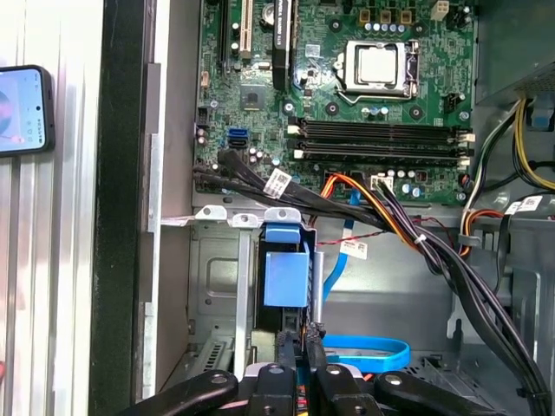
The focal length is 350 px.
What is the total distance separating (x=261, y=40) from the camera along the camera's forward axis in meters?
0.302

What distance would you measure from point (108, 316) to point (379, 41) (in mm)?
297

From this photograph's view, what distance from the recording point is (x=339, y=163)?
0.298 meters

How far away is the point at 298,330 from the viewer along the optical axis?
0.558 feet

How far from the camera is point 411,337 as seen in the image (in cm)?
32.2

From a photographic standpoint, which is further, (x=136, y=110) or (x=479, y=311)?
(x=479, y=311)

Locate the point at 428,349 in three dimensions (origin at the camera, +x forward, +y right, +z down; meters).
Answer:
(0.322, 0.144, 0.129)

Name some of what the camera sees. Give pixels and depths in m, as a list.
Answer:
- disk [284,279]: 0.165 m

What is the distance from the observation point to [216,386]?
103mm

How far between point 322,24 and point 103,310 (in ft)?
0.937

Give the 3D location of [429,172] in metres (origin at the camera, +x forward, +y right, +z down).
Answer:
(0.304, 0.136, -0.035)

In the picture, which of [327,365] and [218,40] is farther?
[218,40]

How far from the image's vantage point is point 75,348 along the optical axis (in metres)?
0.324

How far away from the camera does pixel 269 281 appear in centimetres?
16.4

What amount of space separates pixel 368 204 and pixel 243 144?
11.7 centimetres

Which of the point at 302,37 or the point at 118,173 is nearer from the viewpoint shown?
the point at 118,173

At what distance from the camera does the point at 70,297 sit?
323 millimetres

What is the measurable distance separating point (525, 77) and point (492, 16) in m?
0.083
